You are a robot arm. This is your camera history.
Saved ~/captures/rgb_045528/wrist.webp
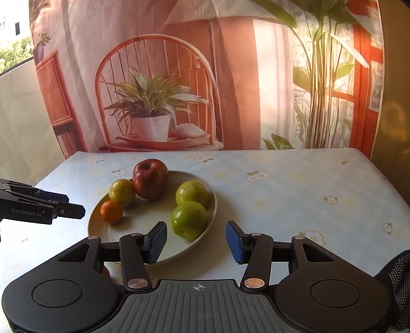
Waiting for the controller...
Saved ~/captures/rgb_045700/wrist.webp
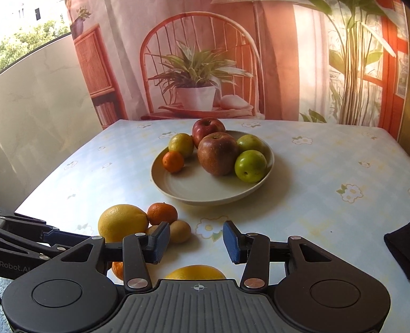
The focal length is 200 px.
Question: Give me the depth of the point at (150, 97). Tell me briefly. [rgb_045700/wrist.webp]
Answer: Estimated at 685 millimeters.

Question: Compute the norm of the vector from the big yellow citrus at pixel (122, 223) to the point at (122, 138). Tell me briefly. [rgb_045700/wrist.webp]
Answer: approx 377 millimeters

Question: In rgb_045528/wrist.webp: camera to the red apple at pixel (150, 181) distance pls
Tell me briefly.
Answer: Estimated at 290 millimeters.

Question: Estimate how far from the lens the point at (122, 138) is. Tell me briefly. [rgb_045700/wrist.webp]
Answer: I'd say 515 millimeters.

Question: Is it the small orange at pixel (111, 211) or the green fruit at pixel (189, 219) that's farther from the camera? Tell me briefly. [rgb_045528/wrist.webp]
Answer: The small orange, by depth.

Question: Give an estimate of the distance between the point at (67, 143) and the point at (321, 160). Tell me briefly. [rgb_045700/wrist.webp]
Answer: Roughly 1161 millimeters in a straight line.

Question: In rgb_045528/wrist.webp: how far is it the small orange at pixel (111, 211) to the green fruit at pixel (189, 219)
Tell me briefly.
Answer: approx 127 millimeters

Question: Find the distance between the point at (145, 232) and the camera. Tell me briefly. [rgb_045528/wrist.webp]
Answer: Around 258 millimeters.

